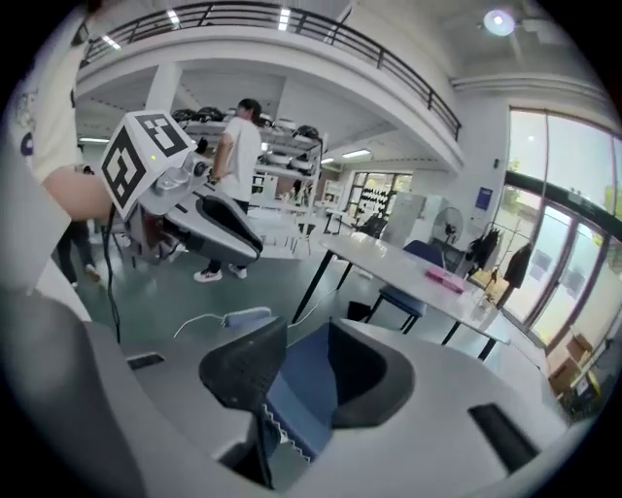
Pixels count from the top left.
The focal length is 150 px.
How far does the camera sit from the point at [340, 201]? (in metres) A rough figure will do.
Approximately 6.5 m.
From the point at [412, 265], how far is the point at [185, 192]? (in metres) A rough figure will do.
Approximately 1.1 m.
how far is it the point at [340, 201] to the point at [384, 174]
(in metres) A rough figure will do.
Approximately 2.3 m.
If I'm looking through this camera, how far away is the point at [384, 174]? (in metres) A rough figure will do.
Approximately 4.9 m.
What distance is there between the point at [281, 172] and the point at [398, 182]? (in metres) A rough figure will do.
Approximately 4.6 m.
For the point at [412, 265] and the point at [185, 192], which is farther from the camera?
The point at [412, 265].
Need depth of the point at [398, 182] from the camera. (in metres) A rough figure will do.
Approximately 4.4 m.
